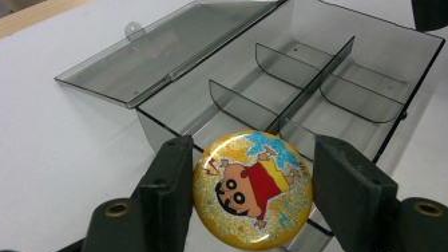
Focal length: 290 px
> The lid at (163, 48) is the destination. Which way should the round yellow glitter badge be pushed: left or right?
Left
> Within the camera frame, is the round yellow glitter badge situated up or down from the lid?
Down
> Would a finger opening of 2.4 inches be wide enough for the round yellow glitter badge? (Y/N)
Y
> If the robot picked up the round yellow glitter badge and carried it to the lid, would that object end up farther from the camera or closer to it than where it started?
Farther
